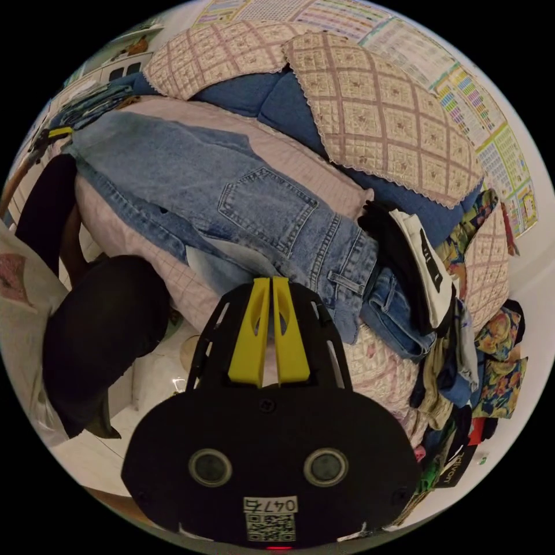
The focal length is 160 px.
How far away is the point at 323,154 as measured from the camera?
0.706m

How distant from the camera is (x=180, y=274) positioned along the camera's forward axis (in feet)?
1.082

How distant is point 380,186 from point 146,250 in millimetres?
1013

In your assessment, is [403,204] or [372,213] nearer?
[372,213]

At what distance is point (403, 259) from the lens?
13.73 inches

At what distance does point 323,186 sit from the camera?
62.5 cm

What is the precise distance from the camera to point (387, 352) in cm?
42.0

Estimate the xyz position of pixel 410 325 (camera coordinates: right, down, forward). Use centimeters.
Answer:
(37.3, 12.1, 35.4)

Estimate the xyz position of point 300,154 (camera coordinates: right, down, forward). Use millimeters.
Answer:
(124, -641, 667)

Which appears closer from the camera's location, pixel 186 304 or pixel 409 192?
pixel 186 304

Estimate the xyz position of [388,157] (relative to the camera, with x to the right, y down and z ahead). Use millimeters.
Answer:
(555, -612, 546)

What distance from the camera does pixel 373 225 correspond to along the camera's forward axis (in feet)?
1.478

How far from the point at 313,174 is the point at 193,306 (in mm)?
701

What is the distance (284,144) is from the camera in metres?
0.654

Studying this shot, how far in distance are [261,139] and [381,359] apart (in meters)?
1.022

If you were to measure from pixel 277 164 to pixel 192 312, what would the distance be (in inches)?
24.68

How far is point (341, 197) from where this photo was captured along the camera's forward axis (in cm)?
64.1

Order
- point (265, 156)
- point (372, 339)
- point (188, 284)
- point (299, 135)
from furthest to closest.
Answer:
point (299, 135) → point (265, 156) → point (372, 339) → point (188, 284)

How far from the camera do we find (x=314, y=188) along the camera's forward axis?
1.953 feet

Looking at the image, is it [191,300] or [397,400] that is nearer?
[191,300]

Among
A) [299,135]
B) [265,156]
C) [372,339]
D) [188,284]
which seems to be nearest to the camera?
[188,284]

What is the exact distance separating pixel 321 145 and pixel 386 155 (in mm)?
341

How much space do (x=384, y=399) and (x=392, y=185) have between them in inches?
37.87
